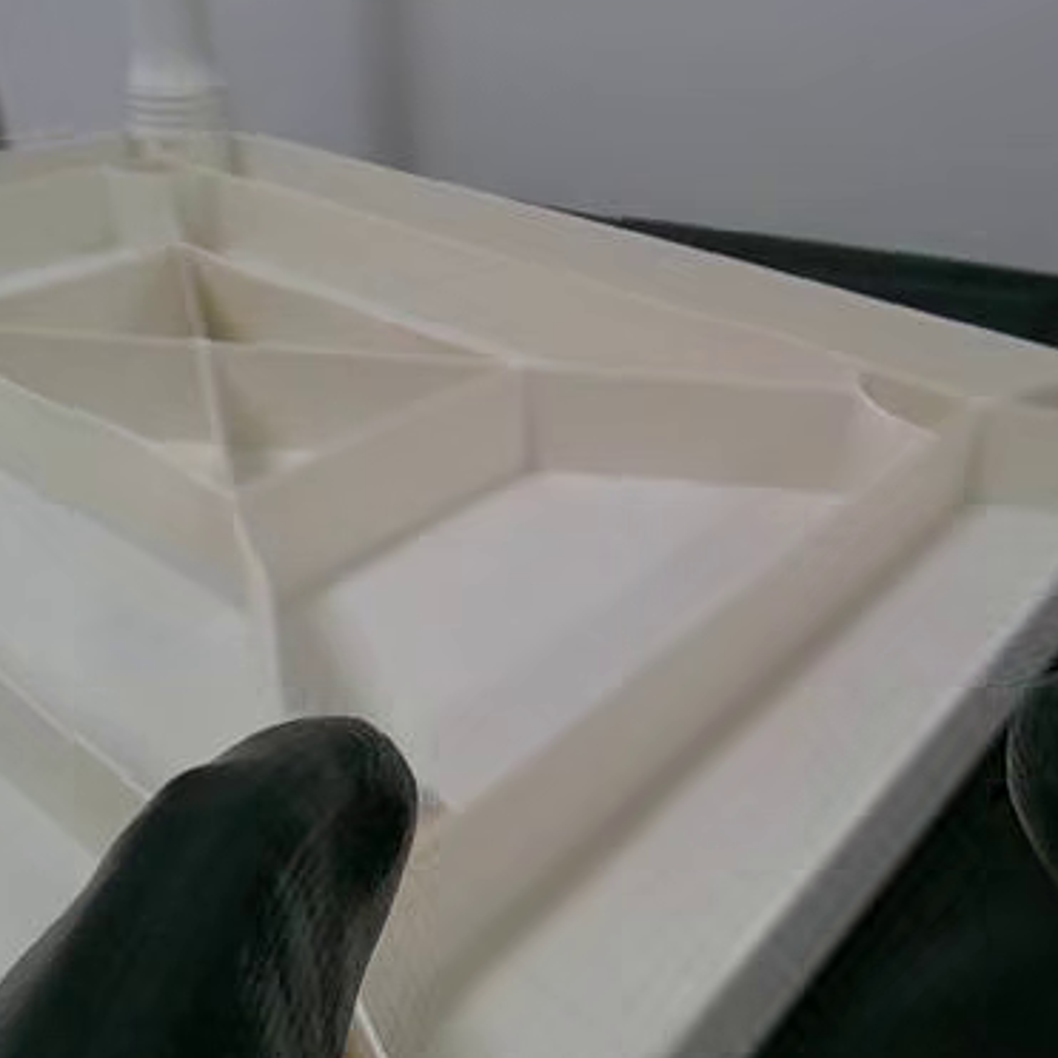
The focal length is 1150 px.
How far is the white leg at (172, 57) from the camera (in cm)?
51.8
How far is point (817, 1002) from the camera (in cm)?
18.8
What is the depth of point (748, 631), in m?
0.25
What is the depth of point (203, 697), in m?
0.23
